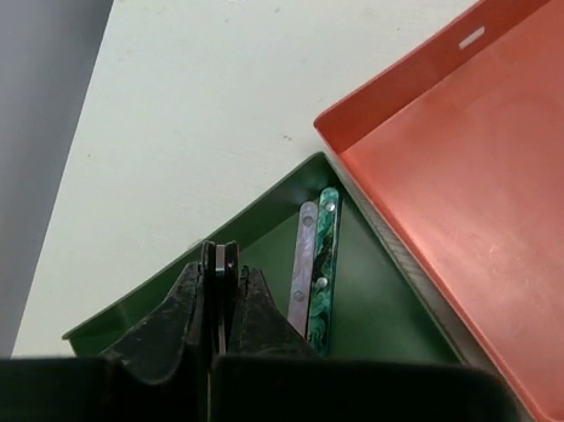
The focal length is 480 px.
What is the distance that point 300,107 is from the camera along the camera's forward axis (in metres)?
0.314

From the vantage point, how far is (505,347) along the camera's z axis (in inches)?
10.28

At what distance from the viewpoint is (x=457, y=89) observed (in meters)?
0.286

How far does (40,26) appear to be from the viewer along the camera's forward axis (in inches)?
14.12

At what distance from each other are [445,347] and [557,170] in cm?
11.3

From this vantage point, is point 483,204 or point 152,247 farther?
point 152,247

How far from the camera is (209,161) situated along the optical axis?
1.073 ft

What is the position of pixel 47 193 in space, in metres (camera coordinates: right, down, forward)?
(-0.204, -0.015, 0.400)

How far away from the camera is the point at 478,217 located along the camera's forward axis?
0.898 feet

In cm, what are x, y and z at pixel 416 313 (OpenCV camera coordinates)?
(7.6, 5.8, 27.5)

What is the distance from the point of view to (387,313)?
280 millimetres

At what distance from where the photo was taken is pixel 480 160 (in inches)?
10.93

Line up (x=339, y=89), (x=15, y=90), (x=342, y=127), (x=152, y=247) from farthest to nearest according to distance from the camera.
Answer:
(x=15, y=90) → (x=152, y=247) → (x=339, y=89) → (x=342, y=127)

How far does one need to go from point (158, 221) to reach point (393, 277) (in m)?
0.163

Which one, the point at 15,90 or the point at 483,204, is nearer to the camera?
the point at 483,204

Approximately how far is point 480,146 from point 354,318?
12.2 centimetres

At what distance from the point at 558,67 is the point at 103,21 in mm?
355

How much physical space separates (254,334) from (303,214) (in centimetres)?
20.9

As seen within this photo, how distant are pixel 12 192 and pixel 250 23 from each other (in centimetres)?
22.9

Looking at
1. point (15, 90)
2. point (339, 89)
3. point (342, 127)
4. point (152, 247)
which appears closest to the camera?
point (342, 127)

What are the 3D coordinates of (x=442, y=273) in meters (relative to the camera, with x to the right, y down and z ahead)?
(0.090, 0.035, 0.275)

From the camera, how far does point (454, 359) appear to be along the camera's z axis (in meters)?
0.263
